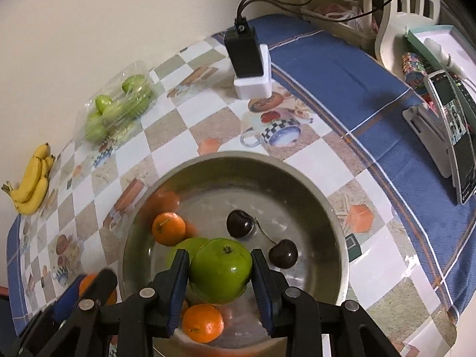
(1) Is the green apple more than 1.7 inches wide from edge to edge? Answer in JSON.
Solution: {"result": false}
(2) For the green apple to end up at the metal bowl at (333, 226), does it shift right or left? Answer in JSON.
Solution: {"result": "right"}
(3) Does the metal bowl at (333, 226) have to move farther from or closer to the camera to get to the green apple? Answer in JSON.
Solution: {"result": "closer"}
